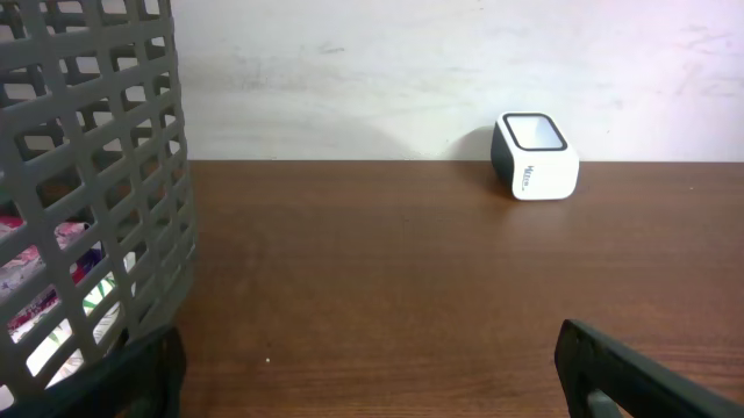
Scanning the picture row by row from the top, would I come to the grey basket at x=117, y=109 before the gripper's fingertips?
Yes.
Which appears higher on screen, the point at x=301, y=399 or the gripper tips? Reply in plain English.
In the picture, the gripper tips appear higher than the point at x=301, y=399.
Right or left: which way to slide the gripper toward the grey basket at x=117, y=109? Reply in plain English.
That's left.
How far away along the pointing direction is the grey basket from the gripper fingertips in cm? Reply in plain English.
The grey basket is 13.9 centimetres ahead.
